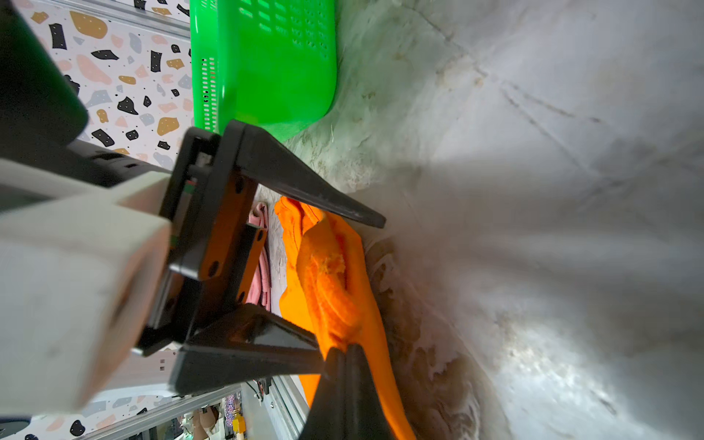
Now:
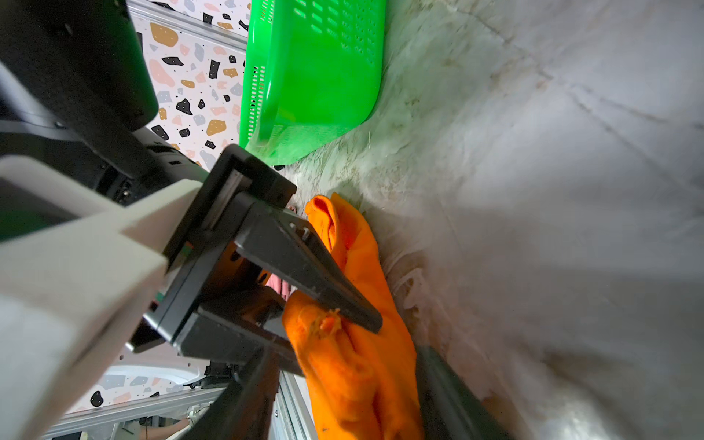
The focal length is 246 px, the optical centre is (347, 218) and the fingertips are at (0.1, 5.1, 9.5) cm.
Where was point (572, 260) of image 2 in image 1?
[511, 236]
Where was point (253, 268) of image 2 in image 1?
[231, 284]
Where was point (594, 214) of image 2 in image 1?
[525, 195]
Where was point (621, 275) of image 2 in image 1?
[547, 246]
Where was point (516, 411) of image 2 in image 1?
[478, 366]
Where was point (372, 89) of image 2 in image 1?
[329, 83]
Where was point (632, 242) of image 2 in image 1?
[553, 217]
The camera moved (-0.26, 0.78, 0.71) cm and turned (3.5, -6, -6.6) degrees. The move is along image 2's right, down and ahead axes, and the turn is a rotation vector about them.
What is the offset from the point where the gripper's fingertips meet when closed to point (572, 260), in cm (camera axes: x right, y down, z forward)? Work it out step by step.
Match in image 1: (511, 236)
Lens distortion: small
With the camera's turn undone = (511, 236) rotated by (-3.5, 6, 6.6) degrees = (548, 275)
Shift in x = 548 − 572 = -24 px
Pixels from centre = 548 − 347 = 201 px
Depth = (focal length × move right − pixels from centre × move ahead) / shift = (246 × (-0.26) − 201 × 0.71) / (-24) = (-63.96 − 142.71) / (-24) = -206.67 / (-24) = 8.6 cm
Right of the camera = (x − centre x) × depth / focal length = (572 − 347) × 8.6 / 246 = 7.9 cm
Down from the camera = (y − centre y) × depth / focal length = (260 − 218) × 8.6 / 246 = 1.5 cm
Offset = (right, down, depth) − fingertips = (7.9, 1.5, 8.6) − (0.1, 5.1, 9.5) = (7.8, -3.6, -0.9) cm
Between the fingers? no
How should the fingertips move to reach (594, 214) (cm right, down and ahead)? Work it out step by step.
Match in image 1: (525, 195)
Lens distortion: small
With the camera's turn undone = (525, 195) rotated by (-3.5, 6, 6.6) degrees = (568, 233)
Shift in x = 568 − 594 = -26 px
Pixels from centre = 568 − 347 = 221 px
Depth = (focal length × move right − pixels from centre × move ahead) / shift = (246 × (-0.26) − 221 × 0.71) / (-26) = (-63.96 − 156.91) / (-26) = -220.87 / (-26) = 8.5 cm
Right of the camera = (x − centre x) × depth / focal length = (594 − 347) × 8.5 / 246 = 8.5 cm
Down from the camera = (y − centre y) × depth / focal length = (214 − 218) × 8.5 / 246 = -0.1 cm
Offset = (right, down, depth) − fingertips = (8.5, -0.1, 8.5) − (0.1, 5.1, 9.5) = (8.4, -5.2, -1.0) cm
Between the fingers? no
